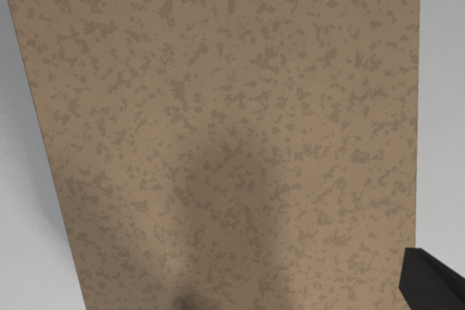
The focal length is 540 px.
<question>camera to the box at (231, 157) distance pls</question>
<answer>~196 mm</answer>
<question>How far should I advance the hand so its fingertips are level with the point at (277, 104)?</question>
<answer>~80 mm</answer>
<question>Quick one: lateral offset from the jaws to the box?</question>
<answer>17 mm to the right</answer>
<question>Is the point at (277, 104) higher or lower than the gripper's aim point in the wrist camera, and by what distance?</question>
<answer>15 mm up</answer>
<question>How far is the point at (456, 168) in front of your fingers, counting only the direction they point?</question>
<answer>~126 mm</answer>
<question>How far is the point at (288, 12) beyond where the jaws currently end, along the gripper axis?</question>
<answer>~80 mm</answer>
